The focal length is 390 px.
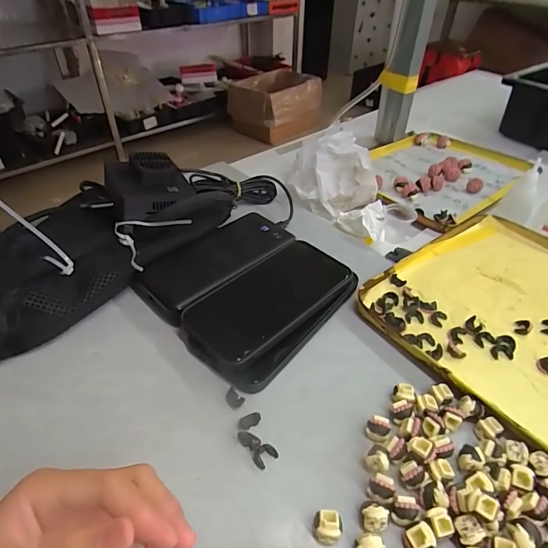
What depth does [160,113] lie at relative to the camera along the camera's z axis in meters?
2.443

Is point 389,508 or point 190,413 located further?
point 190,413

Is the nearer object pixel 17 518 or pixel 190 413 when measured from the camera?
pixel 17 518

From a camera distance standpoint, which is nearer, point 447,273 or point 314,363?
point 314,363

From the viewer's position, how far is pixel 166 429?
10.98 inches

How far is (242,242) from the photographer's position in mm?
402

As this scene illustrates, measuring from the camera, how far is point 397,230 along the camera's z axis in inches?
18.63

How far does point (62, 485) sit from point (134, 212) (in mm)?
261

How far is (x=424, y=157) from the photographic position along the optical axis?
0.617 meters

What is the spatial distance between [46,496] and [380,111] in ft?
2.176

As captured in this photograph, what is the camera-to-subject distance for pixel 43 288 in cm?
32.3

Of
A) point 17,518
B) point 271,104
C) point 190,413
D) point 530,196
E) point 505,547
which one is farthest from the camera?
point 271,104

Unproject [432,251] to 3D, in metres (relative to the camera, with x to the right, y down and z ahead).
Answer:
(0.175, -0.025, 0.427)

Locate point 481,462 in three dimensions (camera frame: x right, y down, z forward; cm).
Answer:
(13.4, 12.2, 24.9)

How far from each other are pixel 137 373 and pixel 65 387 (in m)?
0.055

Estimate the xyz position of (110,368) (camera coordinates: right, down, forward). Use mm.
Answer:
(-133, 77, 315)

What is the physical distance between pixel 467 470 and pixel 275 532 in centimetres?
12.9

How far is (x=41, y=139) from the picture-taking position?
2034 millimetres

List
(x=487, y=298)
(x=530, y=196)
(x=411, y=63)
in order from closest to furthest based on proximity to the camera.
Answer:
(x=487, y=298), (x=530, y=196), (x=411, y=63)

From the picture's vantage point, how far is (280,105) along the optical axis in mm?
2439

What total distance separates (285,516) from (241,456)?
0.047 metres

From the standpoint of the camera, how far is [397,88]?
0.588m

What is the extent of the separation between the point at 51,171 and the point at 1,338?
211.1 centimetres
